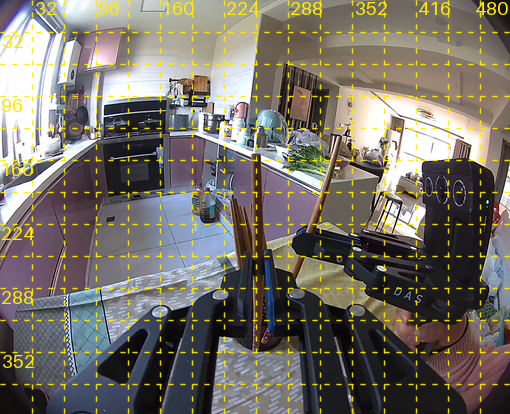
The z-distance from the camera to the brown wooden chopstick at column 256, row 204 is 0.12 m.
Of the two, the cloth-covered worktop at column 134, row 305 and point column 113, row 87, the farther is point column 113, row 87.
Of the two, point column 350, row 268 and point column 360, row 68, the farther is point column 360, row 68.
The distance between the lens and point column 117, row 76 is 1.65 m.
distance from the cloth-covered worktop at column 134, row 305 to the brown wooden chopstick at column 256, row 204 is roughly 0.32 m
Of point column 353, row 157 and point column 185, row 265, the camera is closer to point column 185, row 265.
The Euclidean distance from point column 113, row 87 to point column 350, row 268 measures 2.98 m.
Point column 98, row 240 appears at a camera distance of 1.33 m.
